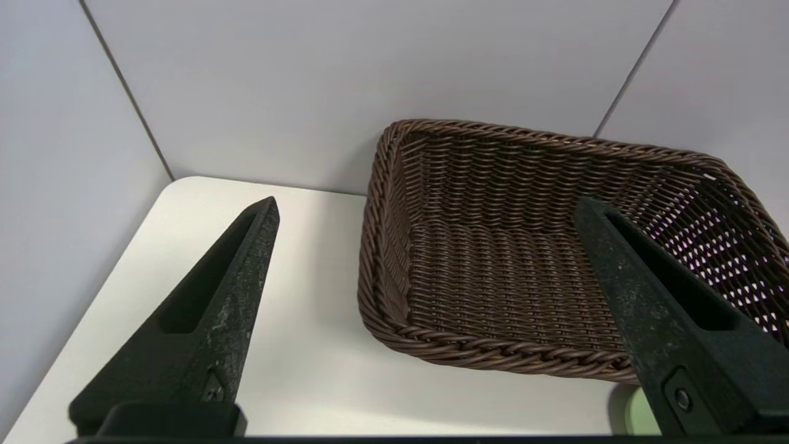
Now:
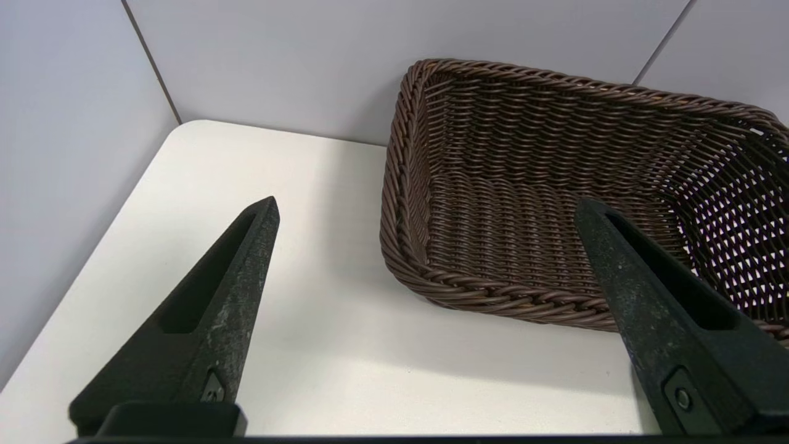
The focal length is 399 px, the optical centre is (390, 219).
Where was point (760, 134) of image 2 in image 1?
[713, 179]
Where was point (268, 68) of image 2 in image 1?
[255, 130]
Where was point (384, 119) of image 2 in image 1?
[365, 172]
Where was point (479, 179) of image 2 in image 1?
[457, 225]
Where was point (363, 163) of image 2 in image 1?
[346, 213]
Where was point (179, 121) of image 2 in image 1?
[171, 177]
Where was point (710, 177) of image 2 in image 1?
[673, 219]
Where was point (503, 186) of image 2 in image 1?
[480, 232]
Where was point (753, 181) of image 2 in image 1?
[710, 223]
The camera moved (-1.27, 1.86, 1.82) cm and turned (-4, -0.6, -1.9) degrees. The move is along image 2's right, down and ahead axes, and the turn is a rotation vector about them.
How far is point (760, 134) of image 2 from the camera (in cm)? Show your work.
In image 1: (713, 179)
Lens distortion: small
Without the rotation = (713, 179) rotated by (4, 0.6, 1.9) degrees = (724, 161)
Disparity in x = 724 - 760 = -36 px
Pixels from centre = 724 - 390 = 334 px
Depth = (focal length * move right - pixels from centre * move ahead) / disparity = (399 * (-1.27) - 334 * 1.82) / (-36) = (-506.73 - 607.88) / (-36) = -1114.61 / (-36) = 31.0 cm
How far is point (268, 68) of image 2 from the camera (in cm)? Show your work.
In image 1: (255, 130)
Lens distortion: small
Without the rotation = (255, 130) rotated by (4, 0.6, 1.9) degrees = (261, 96)
Disparity in y = 96 - 68 = 28 px
Pixels from centre = 96 - 219 = -123 px
Depth = (focal length * move down - pixels from centre * move ahead) / disparity = (399 * 1.86 - (-123) * 1.82) / 28 = (742.14 - (-223.86)) / 28 = 966 / 28 = 34.5 cm
